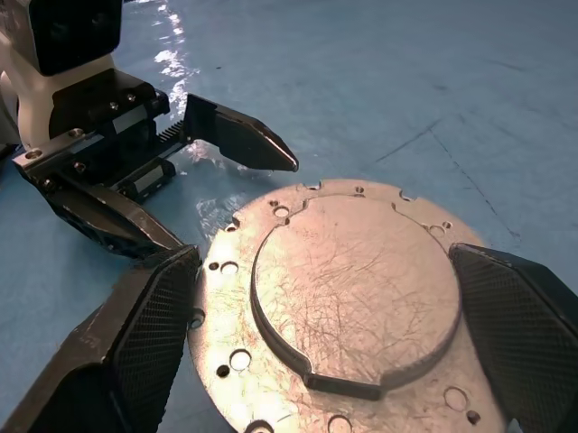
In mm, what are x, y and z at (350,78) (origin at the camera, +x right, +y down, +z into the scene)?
(51, -108, 276)

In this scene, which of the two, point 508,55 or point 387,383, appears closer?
point 387,383

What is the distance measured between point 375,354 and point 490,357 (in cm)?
2.7

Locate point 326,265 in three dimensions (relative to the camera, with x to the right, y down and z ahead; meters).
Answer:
(0.011, 0.013, 0.095)

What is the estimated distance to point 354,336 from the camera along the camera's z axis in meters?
0.081

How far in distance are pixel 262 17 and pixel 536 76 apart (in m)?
0.272

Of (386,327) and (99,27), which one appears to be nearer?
(386,327)

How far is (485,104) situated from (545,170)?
0.227 ft

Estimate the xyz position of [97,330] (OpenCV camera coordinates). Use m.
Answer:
(-0.034, 0.020, 0.064)

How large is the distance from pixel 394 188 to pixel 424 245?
3.0 centimetres

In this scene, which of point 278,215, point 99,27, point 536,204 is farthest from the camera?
point 536,204

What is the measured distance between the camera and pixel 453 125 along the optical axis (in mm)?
222

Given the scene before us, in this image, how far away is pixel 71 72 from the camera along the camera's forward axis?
0.156 metres

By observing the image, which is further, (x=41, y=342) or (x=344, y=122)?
(x=344, y=122)

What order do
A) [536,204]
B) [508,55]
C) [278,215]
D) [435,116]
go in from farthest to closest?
[508,55], [435,116], [536,204], [278,215]

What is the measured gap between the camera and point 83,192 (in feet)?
0.472

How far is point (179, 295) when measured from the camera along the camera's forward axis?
0.283 ft

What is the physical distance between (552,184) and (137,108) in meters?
0.209

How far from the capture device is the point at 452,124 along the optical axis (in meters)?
0.223

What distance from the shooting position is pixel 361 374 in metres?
0.076

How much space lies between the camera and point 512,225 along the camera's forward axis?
165 mm

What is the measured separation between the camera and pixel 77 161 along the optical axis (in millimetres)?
152

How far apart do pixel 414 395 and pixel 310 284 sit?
3.4 cm
